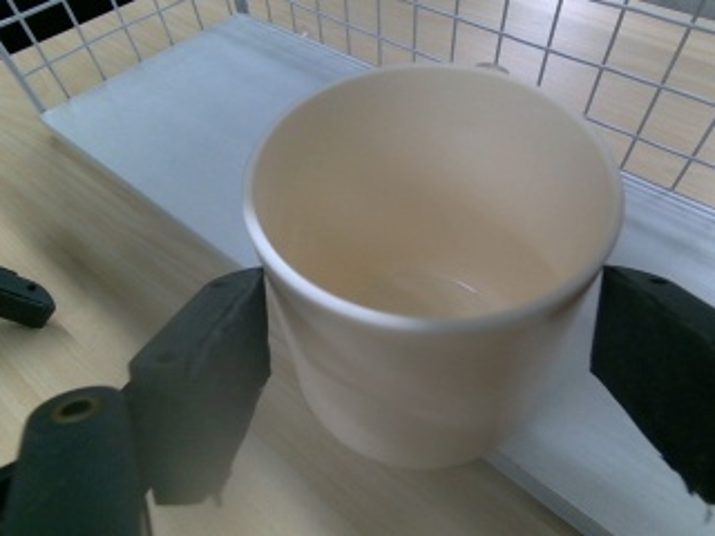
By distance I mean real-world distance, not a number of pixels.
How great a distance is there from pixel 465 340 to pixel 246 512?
0.423 ft

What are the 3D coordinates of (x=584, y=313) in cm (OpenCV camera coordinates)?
(8.9, 1.8, 18.4)

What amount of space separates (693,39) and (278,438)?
0.38 metres

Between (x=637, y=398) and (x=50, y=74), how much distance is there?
0.40 metres

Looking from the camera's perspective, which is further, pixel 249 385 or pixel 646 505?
pixel 646 505

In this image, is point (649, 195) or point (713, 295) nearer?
point (713, 295)

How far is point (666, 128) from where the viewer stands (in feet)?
0.88

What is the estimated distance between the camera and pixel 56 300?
0.744 ft

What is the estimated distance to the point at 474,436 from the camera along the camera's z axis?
12.8 cm

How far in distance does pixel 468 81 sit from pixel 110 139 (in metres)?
0.23

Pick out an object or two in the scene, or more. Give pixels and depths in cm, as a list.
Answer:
- cream cup (434, 237): 17.3 cm

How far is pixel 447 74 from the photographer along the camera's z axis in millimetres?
119

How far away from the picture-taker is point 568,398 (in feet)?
0.54

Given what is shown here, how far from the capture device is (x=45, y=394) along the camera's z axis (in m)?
0.20

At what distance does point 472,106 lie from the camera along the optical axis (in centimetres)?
12.4

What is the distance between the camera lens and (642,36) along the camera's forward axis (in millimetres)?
330

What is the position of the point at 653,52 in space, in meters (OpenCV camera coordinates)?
(0.203, -0.148, 0.318)

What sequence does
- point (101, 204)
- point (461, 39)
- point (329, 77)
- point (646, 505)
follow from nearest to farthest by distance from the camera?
1. point (646, 505)
2. point (101, 204)
3. point (329, 77)
4. point (461, 39)
